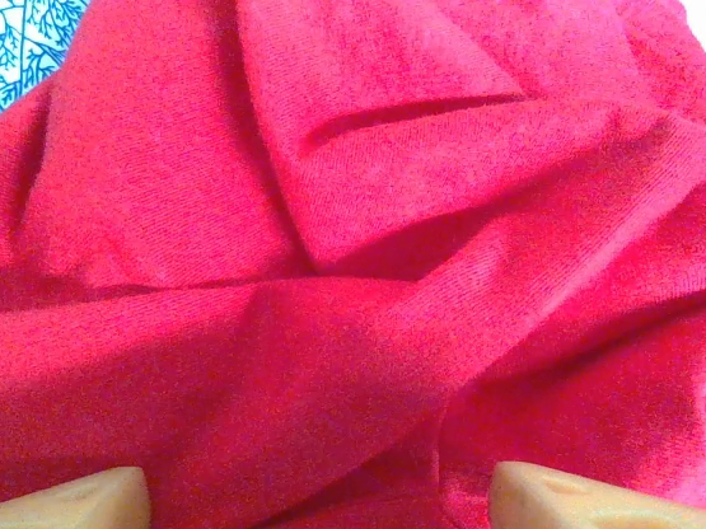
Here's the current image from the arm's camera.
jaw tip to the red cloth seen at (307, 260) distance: 5 centimetres.
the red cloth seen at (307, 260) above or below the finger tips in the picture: Above.
